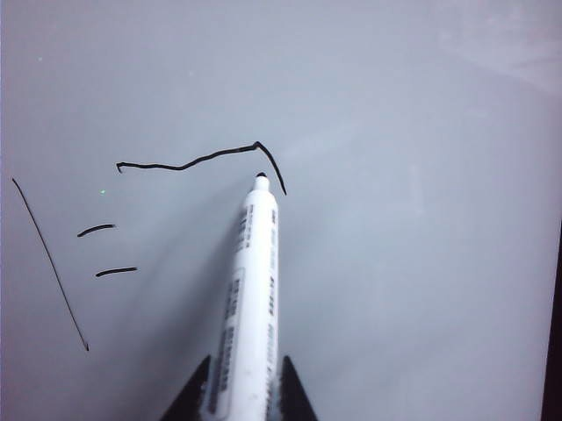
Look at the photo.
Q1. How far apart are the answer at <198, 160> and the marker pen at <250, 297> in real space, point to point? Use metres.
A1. 0.101 m

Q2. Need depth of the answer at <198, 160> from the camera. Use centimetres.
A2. 18.8 cm

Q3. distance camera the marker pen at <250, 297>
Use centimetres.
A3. 10.4 cm

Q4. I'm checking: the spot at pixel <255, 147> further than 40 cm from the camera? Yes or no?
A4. no

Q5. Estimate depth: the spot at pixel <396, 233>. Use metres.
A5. 0.181 m

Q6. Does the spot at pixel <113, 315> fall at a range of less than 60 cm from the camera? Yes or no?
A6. yes

